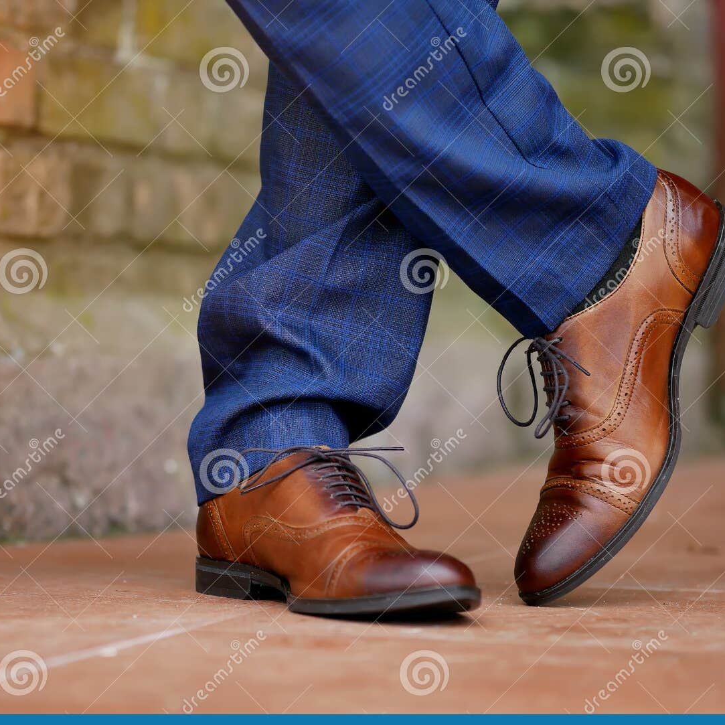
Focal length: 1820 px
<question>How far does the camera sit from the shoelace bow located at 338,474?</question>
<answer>43.1 in</answer>
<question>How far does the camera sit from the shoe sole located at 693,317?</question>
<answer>45.1 in</answer>
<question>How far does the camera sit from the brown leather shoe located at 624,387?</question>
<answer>44.0 in</answer>
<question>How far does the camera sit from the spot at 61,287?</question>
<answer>59.0 in</answer>
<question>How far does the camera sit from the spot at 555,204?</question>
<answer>43.0 in</answer>
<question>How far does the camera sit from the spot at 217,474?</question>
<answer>44.7 in</answer>
